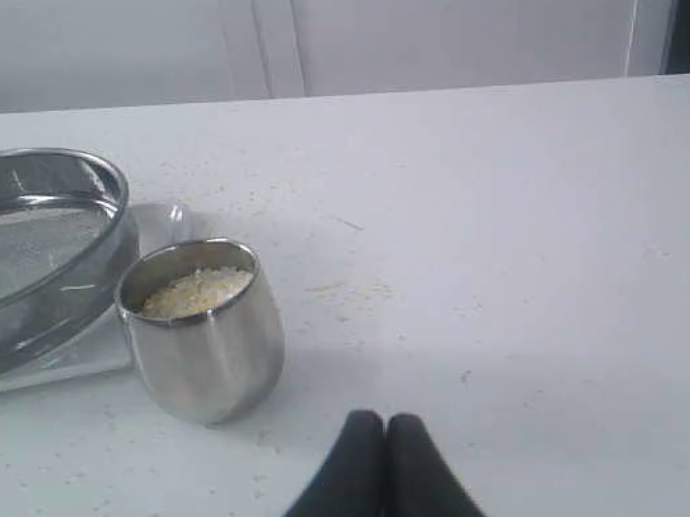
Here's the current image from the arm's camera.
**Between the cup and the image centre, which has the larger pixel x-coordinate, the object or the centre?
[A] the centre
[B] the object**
A

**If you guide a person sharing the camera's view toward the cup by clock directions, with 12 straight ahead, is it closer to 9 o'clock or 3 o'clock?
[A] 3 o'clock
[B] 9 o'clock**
B

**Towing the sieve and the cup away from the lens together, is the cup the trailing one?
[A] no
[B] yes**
B

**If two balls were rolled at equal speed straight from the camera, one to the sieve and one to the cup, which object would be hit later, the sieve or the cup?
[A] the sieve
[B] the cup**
A

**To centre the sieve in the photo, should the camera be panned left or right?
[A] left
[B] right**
A

